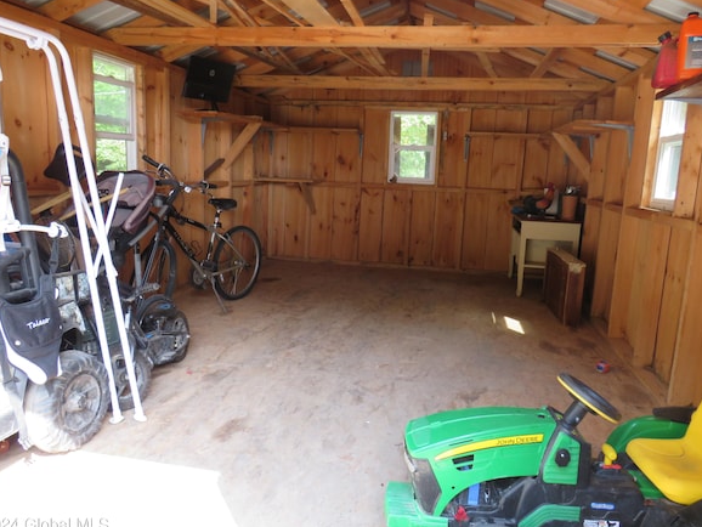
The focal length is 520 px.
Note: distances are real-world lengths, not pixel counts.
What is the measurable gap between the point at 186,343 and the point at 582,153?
475 centimetres

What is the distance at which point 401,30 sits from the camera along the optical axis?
3737 mm

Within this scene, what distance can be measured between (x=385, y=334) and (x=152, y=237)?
7.48 ft

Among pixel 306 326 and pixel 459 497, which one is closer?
pixel 459 497

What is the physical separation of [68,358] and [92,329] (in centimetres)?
32

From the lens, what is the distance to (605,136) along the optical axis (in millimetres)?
4913

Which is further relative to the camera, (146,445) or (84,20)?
(84,20)

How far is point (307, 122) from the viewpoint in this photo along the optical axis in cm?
740

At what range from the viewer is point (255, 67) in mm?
6011

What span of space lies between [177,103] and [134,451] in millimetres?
3817

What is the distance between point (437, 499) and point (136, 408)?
1720 millimetres

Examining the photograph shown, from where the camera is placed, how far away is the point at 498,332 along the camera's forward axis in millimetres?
4421

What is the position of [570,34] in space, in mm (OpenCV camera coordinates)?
(1465, -1530, 3421)

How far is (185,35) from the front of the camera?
4.02 metres

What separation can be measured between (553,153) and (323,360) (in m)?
4.67

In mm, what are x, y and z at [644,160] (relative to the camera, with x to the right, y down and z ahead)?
(2143, -750, 3737)

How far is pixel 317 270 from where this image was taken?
691 cm

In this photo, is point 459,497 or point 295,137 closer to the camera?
point 459,497

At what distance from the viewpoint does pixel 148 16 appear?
13.1 feet

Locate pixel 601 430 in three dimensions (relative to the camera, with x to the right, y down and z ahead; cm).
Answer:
(130, 87, 267)

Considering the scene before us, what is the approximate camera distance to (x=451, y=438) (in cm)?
172

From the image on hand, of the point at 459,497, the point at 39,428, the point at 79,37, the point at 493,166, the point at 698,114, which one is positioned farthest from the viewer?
the point at 493,166

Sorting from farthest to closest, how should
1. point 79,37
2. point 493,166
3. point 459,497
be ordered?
point 493,166 > point 79,37 > point 459,497
